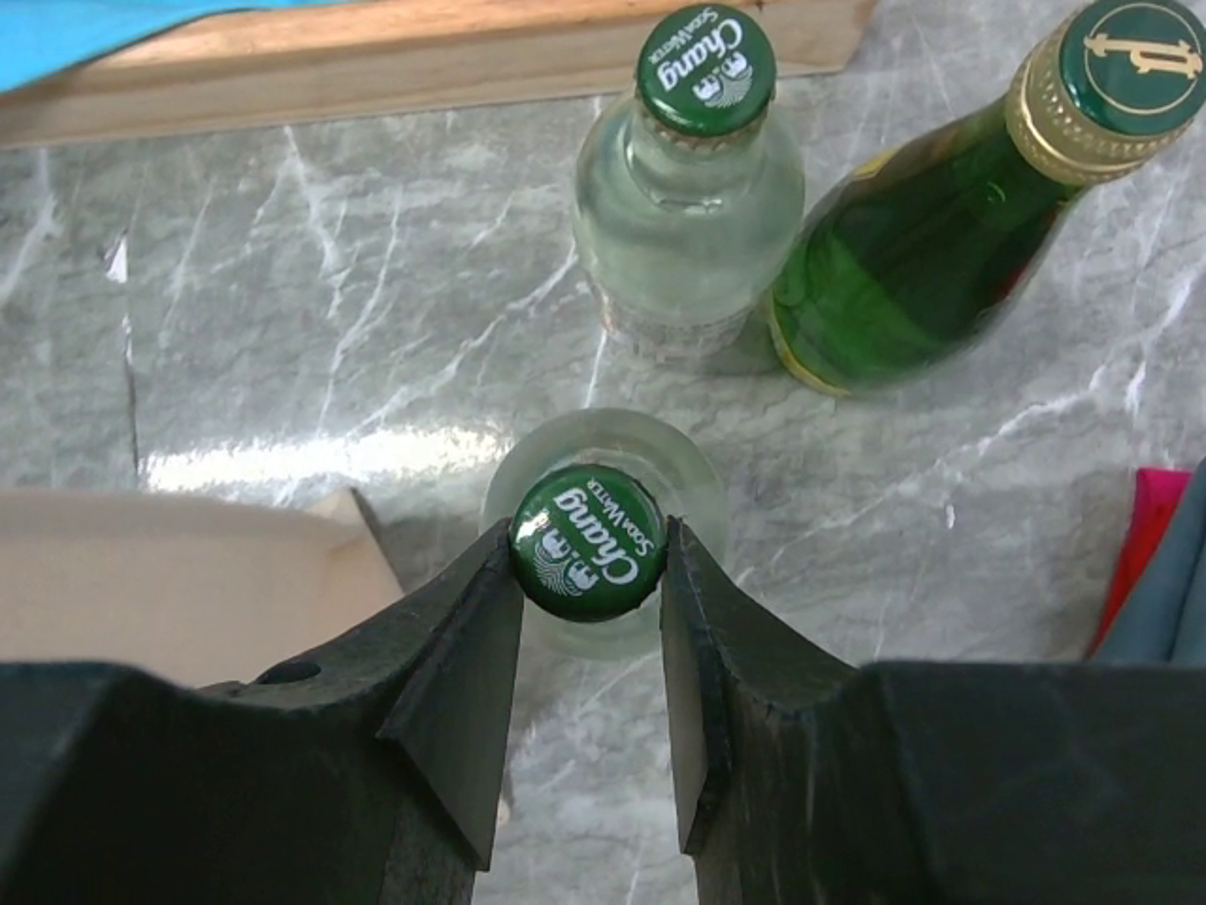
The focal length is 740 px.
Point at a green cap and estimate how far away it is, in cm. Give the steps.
Pixel: (588, 528)
Edges: (511, 543), (666, 543)
Span in pixels = 666 - 511 = 155 px
Actual span ~ 2.8 cm
Depth = focal length * actual span / span in pixels = 740 * 2.8 / 155 = 13.4 cm
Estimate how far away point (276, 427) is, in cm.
31.2
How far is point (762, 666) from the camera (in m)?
0.08
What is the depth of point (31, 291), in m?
0.32
